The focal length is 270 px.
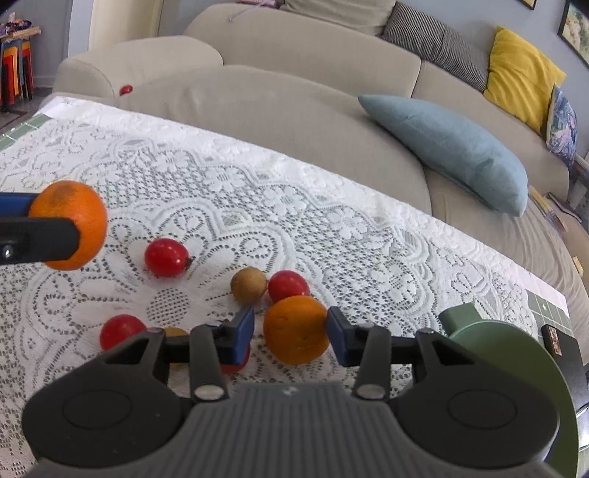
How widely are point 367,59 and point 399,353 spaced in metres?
1.09

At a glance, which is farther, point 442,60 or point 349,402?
point 442,60

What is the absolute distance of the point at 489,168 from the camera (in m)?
0.44

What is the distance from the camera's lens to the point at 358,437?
40mm

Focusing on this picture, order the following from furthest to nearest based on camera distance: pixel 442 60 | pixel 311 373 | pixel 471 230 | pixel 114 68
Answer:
pixel 442 60, pixel 114 68, pixel 471 230, pixel 311 373

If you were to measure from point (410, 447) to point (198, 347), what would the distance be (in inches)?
2.62

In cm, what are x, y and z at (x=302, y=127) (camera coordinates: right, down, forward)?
(2.1, -22.2, 47.5)

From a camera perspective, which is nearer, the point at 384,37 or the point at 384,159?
the point at 384,159

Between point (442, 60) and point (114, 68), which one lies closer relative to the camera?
point (114, 68)

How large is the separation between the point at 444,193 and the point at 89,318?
594 millimetres

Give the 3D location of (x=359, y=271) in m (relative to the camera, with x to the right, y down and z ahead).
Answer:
(0.066, 0.023, 0.258)

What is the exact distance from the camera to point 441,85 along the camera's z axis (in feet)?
2.70

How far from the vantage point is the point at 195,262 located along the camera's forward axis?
21.5 centimetres

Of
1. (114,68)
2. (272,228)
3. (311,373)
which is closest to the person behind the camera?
(311,373)

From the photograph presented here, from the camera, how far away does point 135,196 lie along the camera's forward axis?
25.0 cm

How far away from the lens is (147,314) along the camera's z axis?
0.567 ft

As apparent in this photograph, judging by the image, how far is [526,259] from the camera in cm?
43.3

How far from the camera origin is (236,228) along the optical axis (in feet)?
0.83

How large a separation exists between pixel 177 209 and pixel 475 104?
115.4 centimetres

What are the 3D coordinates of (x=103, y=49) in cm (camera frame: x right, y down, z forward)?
(-55.2, -58.3, 50.4)

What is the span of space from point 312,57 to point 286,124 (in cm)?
63.9

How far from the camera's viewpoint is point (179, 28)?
1.01 metres

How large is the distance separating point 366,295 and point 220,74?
2.316 ft
